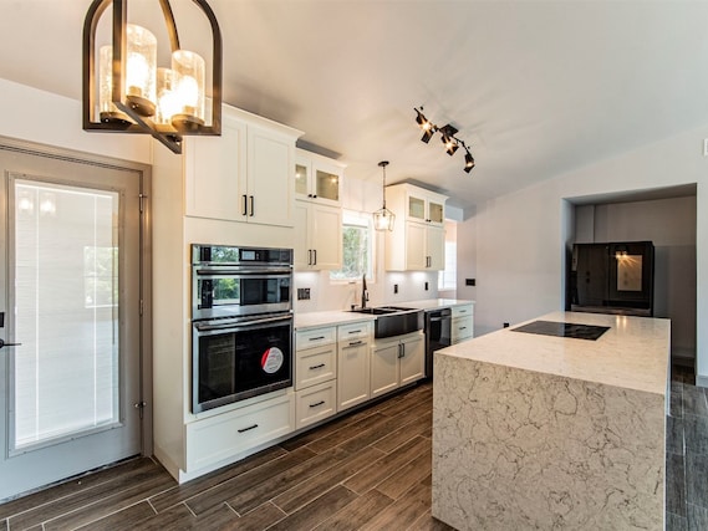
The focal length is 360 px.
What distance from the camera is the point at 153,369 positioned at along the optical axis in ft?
8.55

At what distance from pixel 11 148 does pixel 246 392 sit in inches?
79.5

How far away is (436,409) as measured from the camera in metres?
1.94

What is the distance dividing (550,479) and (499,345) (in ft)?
2.34

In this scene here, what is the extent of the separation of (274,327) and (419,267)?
2.57 metres

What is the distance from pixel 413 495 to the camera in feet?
7.10

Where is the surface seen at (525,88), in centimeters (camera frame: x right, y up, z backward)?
(139, 143, -290)

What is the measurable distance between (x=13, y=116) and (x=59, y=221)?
2.05ft

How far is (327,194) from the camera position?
138 inches

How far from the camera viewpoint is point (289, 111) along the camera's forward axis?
2833 millimetres

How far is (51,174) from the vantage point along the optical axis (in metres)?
2.24

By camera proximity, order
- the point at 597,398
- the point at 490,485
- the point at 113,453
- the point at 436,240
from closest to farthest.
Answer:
the point at 597,398 < the point at 490,485 < the point at 113,453 < the point at 436,240

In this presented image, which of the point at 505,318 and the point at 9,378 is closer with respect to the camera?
the point at 9,378

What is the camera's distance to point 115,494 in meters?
2.17

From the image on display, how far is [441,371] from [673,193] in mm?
5156

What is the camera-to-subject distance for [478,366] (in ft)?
5.89

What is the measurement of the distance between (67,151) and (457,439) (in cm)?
287

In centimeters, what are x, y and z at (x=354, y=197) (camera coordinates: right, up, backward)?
(0, 80, -423)

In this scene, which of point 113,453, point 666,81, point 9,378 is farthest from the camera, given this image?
point 666,81

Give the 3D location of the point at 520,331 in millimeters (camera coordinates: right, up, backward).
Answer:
(1192, -470, -2557)

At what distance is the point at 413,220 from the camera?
4587 millimetres

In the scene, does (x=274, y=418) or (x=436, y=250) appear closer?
(x=274, y=418)

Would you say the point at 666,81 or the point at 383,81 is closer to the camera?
the point at 383,81
